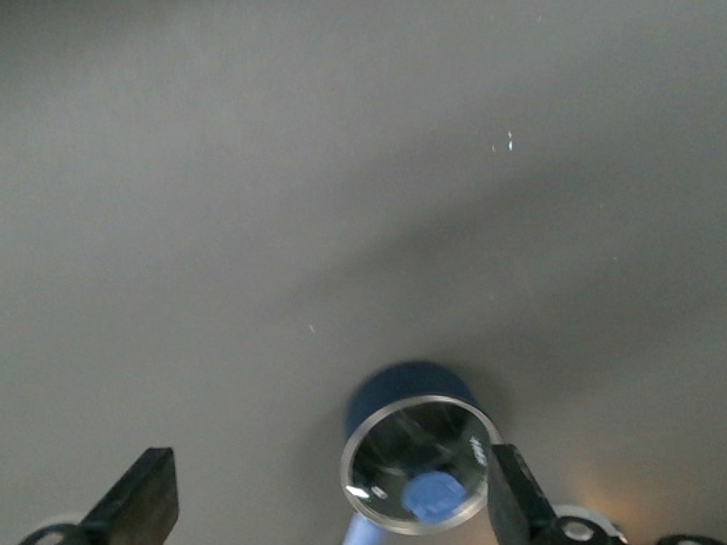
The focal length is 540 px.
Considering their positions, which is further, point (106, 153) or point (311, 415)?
point (311, 415)

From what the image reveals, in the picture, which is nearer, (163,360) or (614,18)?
(614,18)

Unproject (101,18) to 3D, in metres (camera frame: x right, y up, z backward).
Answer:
(-0.234, 0.227, -0.477)

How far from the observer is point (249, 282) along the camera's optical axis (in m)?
0.570

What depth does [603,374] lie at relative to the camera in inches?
25.76

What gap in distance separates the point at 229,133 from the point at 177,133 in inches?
1.95

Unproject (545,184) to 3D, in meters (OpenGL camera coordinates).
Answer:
(0.195, 0.094, -0.570)

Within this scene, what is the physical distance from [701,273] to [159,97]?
62.6 cm

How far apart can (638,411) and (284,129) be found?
1.827 ft

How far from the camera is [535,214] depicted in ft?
1.901

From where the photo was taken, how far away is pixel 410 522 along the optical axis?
56.2 centimetres

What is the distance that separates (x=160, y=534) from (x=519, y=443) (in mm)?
610

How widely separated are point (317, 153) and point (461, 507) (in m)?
0.379

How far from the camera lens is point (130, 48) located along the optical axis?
1.600ft

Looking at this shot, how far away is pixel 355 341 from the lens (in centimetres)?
60.5

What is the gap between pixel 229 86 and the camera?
19.94 inches

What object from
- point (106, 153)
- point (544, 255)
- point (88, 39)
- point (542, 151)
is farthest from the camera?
point (544, 255)

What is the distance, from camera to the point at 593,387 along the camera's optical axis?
65.9 cm

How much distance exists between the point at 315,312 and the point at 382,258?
9.5 centimetres

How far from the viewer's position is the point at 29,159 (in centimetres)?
50.8

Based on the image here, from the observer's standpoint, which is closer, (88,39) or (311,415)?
(88,39)

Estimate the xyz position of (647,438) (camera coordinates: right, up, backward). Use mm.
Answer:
(374, -218, -693)

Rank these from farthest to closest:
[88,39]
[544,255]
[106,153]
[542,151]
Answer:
[544,255] > [542,151] > [106,153] > [88,39]
